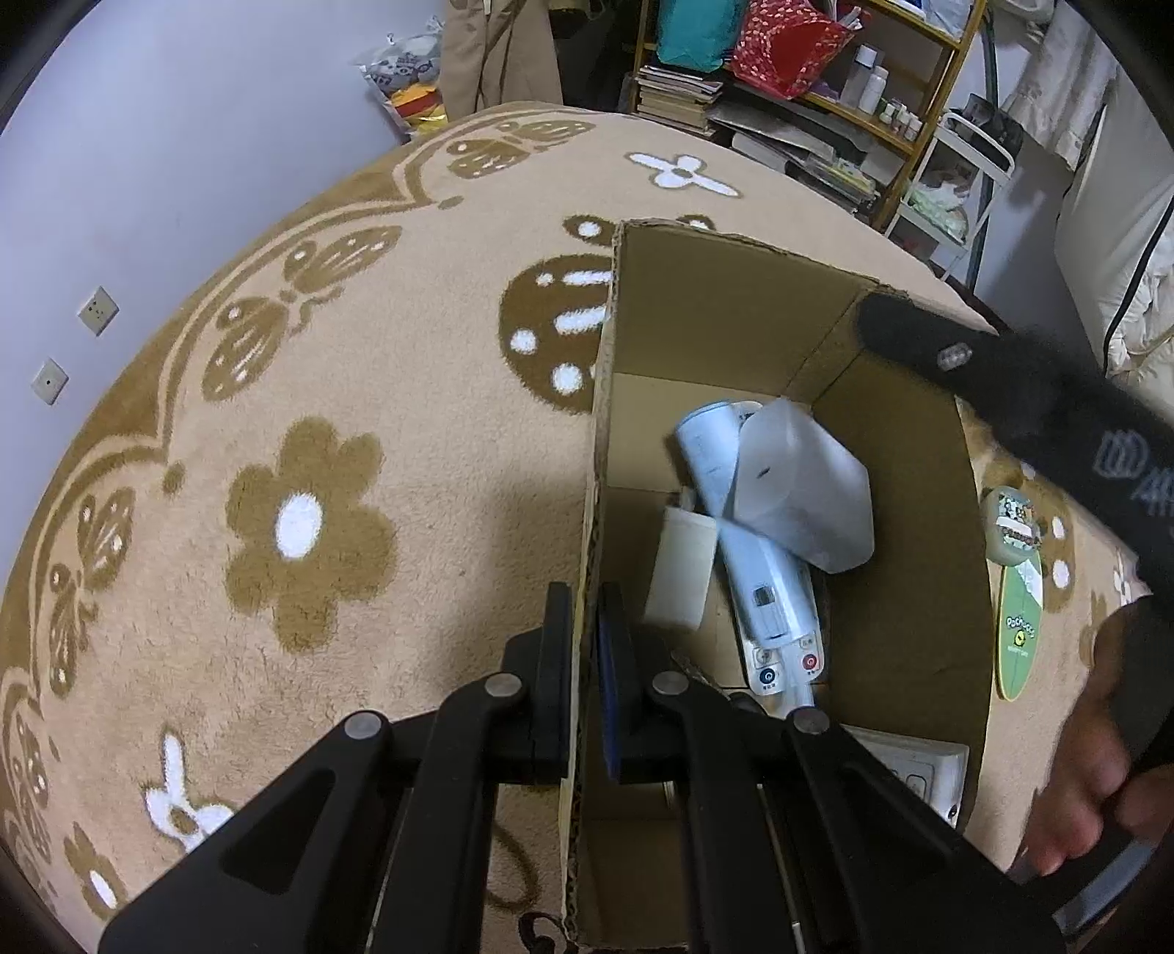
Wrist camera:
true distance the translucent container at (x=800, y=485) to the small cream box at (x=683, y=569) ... 2.2 in
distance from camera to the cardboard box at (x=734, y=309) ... 7.5 in
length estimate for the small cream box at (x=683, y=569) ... 1.9 in
